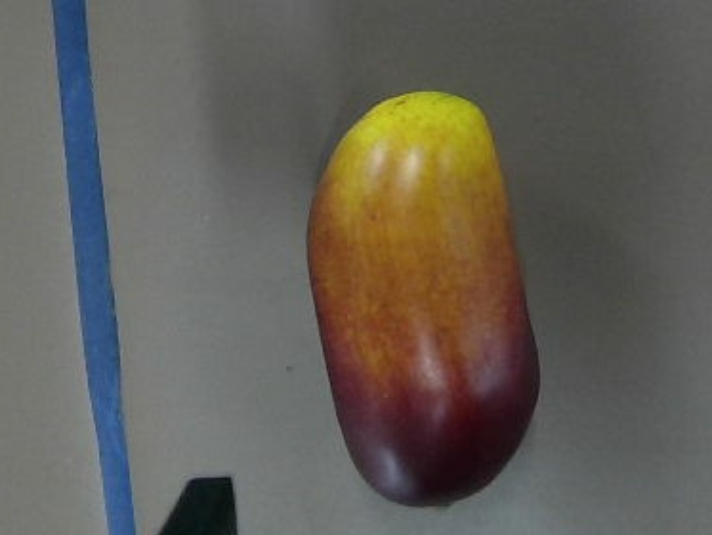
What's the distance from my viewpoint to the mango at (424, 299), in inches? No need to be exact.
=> I'd estimate 10 in.
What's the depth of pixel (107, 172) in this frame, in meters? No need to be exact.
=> Close to 0.31 m.
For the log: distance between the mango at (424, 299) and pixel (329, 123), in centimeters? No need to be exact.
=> About 8 cm.
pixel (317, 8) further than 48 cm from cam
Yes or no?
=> No
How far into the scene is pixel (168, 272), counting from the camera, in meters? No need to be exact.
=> Depth: 0.32 m.
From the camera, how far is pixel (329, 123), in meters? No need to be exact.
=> Roughly 0.30 m from the viewpoint.
